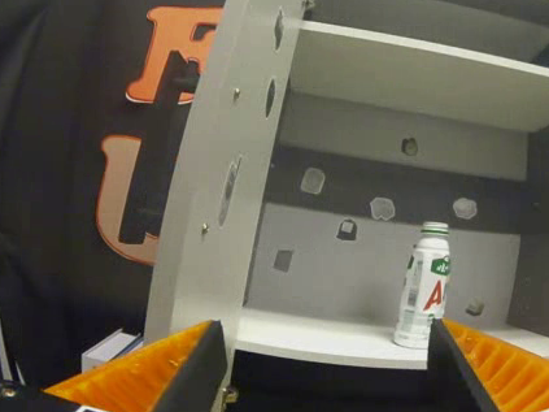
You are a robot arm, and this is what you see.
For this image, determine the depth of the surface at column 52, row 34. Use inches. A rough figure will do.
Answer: ~35 in.
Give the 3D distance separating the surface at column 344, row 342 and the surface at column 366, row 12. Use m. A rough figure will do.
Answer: ~0.62 m.
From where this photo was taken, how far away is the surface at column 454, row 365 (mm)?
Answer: ~116 mm.
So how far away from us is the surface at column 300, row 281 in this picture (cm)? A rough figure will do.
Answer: ~73 cm.
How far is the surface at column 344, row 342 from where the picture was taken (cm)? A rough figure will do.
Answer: ~54 cm.
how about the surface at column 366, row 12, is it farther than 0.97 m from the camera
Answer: Nope.
